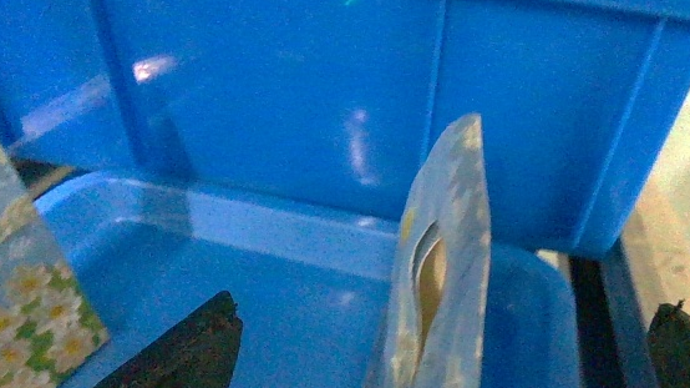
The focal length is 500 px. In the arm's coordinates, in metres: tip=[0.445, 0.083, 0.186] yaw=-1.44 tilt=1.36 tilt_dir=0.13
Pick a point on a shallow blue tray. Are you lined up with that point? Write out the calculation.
Shallow blue tray: at (279, 260)
Where the gripper would land if it went straight down: (445, 308)
Offset right in the image ≈ -0.087 m
Offset up in the image ≈ 0.144 m
Image right, in the arm's axes = (cos(yaw), sin(yaw)) = (cos(-1.44), sin(-1.44)) = (0.130, -0.991)
Image up, in the arm's axes = (-sin(yaw), cos(yaw)) = (0.991, 0.130)
Move = offset right · image right + offset up · image up = -0.087 · (0.130, -0.991) + 0.144 · (0.991, 0.130) = (0.131, 0.105) m
New position = tip + move = (0.445, 0.083) + (0.131, 0.105) = (0.576, 0.188) m
Length of the move = √(0.131² + 0.105²) = 0.168 m
Lined up (within 0.02 m)? 0.168 ≥ 0.02, so no
